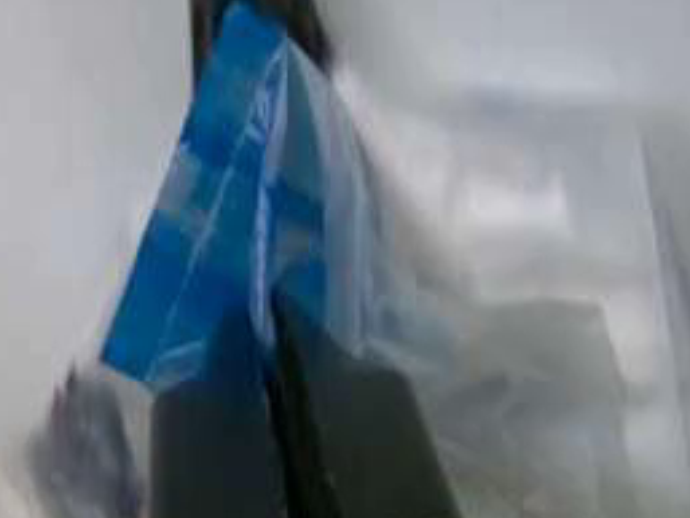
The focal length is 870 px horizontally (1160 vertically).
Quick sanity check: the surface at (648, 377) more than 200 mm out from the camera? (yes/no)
Yes.
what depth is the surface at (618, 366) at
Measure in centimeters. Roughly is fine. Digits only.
37
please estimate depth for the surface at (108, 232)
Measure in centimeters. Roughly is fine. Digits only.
47
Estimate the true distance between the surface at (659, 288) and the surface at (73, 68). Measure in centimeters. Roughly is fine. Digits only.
28
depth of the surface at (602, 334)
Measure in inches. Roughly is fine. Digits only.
15
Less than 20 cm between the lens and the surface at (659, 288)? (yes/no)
No.
